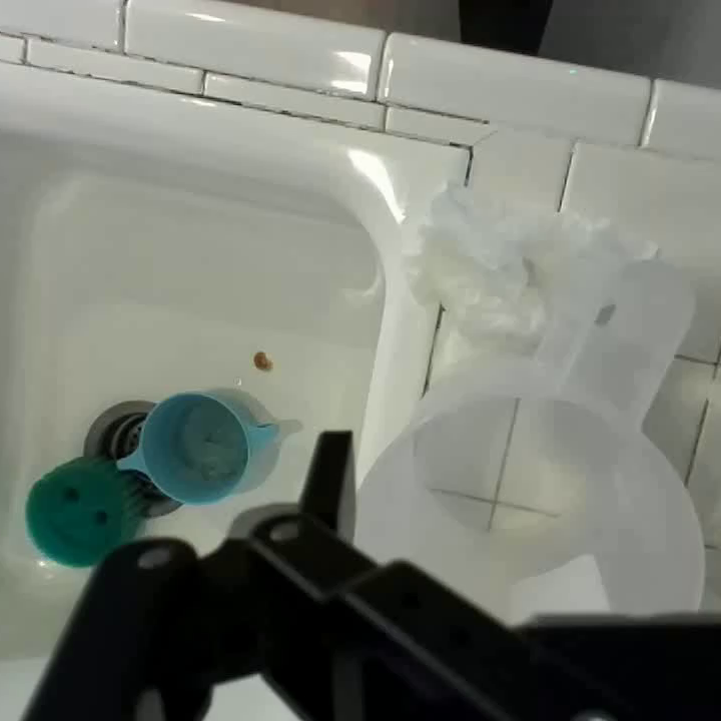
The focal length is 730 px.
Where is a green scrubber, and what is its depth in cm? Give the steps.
Position in the image: (86, 497)
Edges: (34, 544), (130, 478)
Size in pixels = sqrt((130 - 34)^2 + (544 - 478)^2) = 116 px
Physical size ≈ 11.0 cm
Depth = focal length * physical size / size in pixels = 730 * 11.0 / 116 = 69.2 cm
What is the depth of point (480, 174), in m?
0.431
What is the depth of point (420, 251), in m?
0.428
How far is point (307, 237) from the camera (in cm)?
61.7
